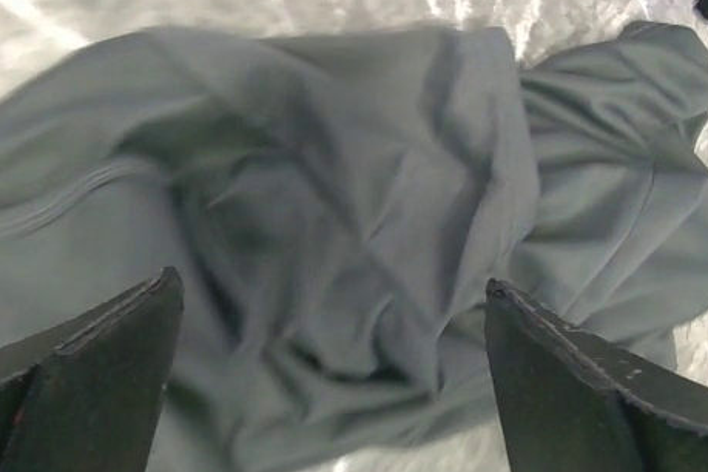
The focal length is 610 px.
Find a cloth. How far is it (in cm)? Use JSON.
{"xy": [335, 188], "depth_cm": 24.5}
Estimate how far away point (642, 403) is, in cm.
7.4
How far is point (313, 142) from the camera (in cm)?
24.6
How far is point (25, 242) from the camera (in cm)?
22.9
